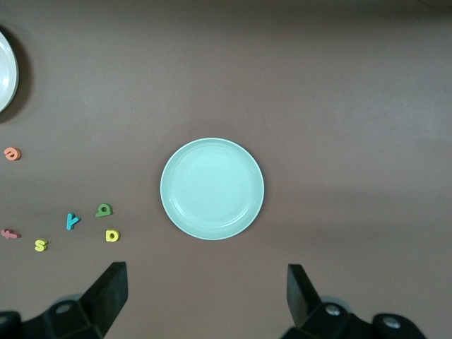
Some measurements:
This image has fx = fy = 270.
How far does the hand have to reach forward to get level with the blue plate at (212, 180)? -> 37.7cm.
